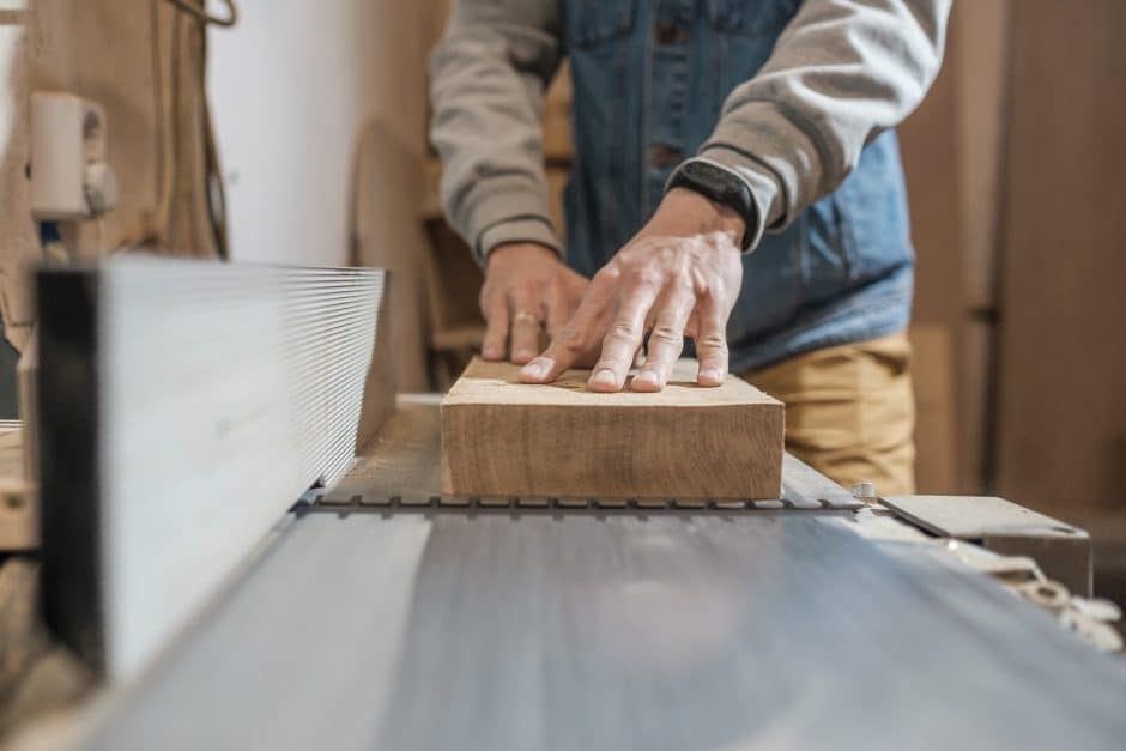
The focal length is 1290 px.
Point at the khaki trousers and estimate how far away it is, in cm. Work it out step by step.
Location: (849, 411)
Endpoints: (795, 357), (914, 489)
Size in the image = √((914 − 795)² + (489 − 357)²) = 178 px
Physical size ≈ 13.1 cm
Depth = focal length × physical size ÷ size in the image = 1290 × 13.1 ÷ 178 = 94.9 cm
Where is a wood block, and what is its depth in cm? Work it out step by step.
Location: (607, 438)
Endpoints: (442, 431), (780, 443)
Size in the image = √((780 − 442)² + (443 − 431)²) = 338 px
Physical size ≈ 16.8 cm
Depth = focal length × physical size ÷ size in the image = 1290 × 16.8 ÷ 338 = 64.1 cm
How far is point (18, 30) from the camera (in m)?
0.74
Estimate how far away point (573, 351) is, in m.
0.74
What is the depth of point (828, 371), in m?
0.95
